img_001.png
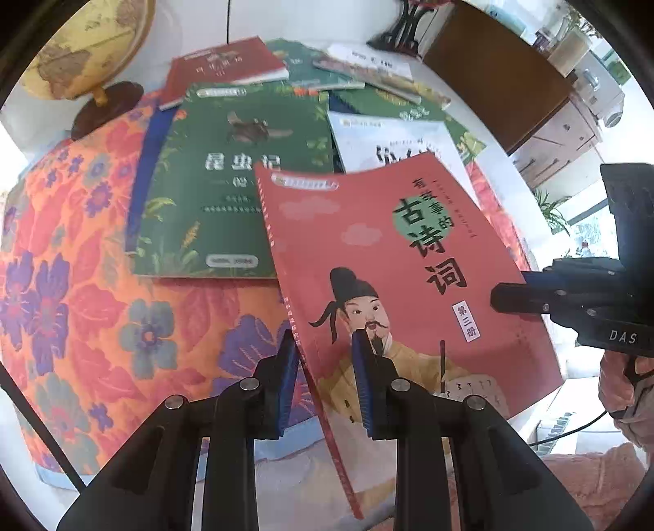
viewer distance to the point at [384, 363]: 9.1 cm
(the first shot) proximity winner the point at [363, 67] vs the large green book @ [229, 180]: the large green book @ [229, 180]
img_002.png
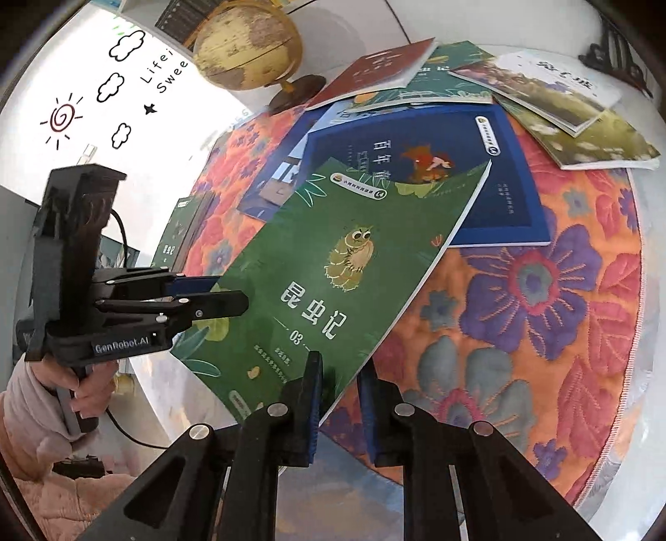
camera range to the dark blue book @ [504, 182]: 15.3 cm
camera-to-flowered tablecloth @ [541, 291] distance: 12.6 cm
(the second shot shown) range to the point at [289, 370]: 15.9 cm
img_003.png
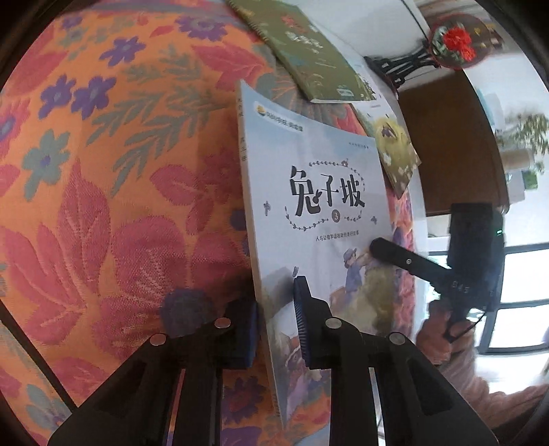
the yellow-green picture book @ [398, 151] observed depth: 27.8 cm
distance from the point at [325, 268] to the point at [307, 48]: 25.2 cm
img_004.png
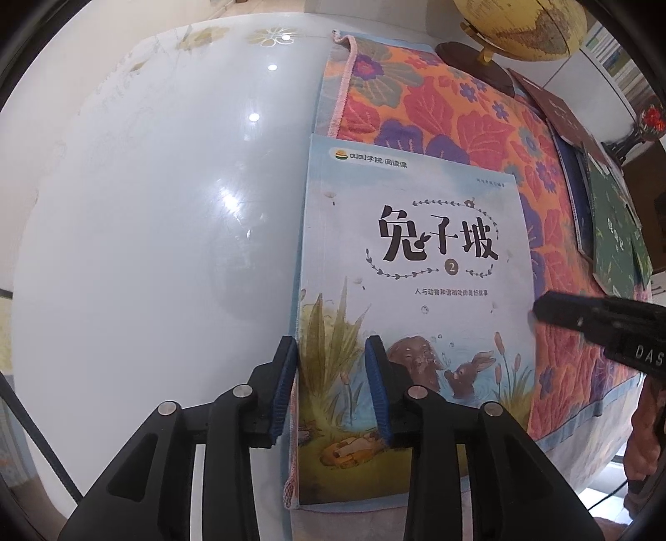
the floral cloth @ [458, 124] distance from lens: 18.1 cm
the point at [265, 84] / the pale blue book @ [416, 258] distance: 20.5 cm
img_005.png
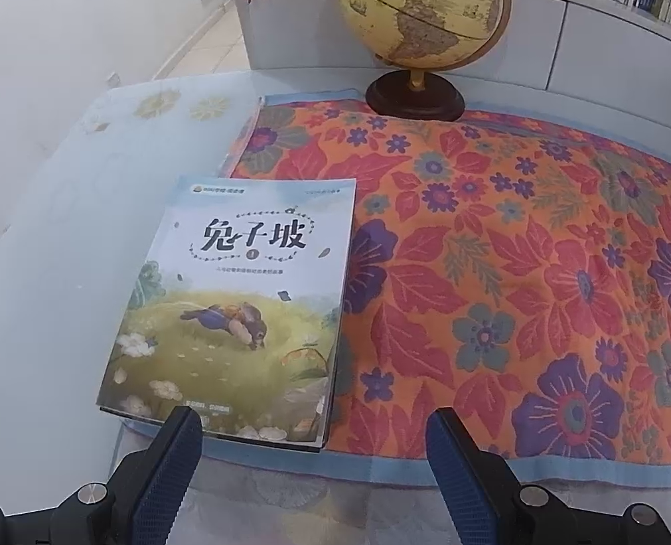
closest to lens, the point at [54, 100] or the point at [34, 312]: the point at [34, 312]
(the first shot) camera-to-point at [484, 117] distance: 40.7 cm
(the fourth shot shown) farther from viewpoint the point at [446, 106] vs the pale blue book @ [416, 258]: the point at [446, 106]
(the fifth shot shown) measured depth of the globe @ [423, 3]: 34.7 cm
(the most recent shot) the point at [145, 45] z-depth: 189.2 cm
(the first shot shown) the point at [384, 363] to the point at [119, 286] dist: 21.2 cm
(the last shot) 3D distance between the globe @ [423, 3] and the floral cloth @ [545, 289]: 30.9 cm
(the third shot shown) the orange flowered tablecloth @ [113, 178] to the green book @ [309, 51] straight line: 25.0 cm
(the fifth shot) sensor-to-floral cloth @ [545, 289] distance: 35.1 cm
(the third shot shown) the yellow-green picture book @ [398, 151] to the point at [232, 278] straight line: 31.5 cm
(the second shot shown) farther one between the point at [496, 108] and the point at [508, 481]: the point at [496, 108]
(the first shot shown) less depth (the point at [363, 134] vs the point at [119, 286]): the point at [119, 286]
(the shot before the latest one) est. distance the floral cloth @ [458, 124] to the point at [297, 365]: 23.4 cm
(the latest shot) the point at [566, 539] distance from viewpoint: 5.5 cm
